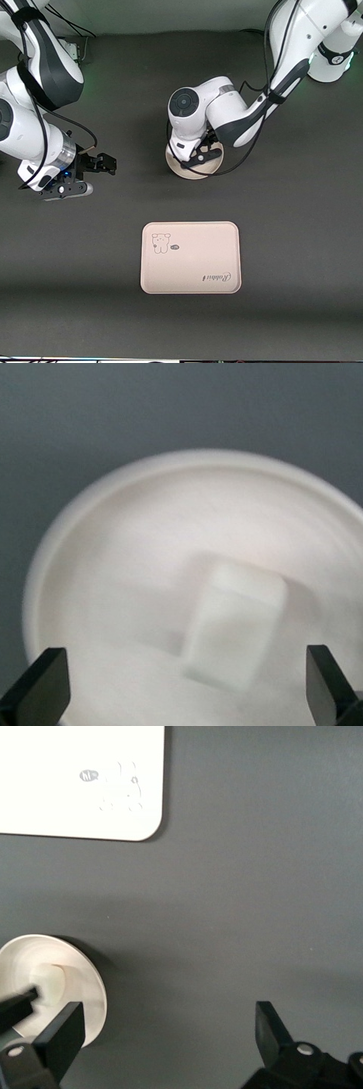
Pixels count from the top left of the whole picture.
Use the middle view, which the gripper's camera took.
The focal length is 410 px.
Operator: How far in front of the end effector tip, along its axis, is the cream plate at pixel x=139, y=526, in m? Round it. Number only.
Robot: 0.06
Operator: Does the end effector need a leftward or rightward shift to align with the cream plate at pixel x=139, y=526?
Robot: left
